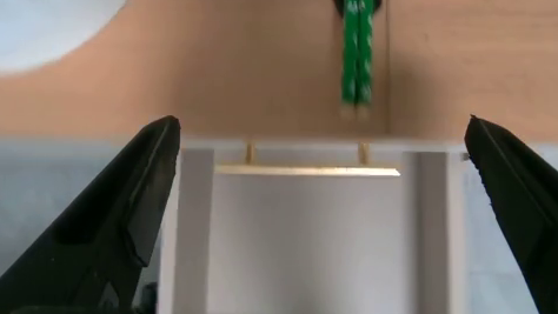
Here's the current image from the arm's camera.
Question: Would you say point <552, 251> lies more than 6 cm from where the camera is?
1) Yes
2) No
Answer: 1

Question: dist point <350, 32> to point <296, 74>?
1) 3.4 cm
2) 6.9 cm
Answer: 1

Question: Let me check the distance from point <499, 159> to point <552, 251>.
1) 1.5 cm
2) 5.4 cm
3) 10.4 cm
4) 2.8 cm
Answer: 4

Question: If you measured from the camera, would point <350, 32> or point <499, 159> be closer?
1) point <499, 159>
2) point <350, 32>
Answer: 1

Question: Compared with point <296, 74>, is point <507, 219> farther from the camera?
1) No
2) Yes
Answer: 1

